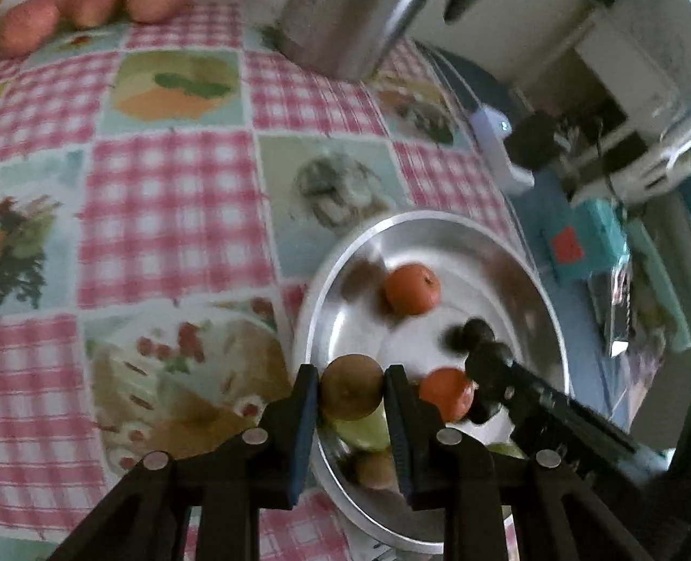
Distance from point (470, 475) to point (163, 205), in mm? It comes to 203 mm.
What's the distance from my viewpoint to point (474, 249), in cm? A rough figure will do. Roughly 24 cm from the viewpoint.
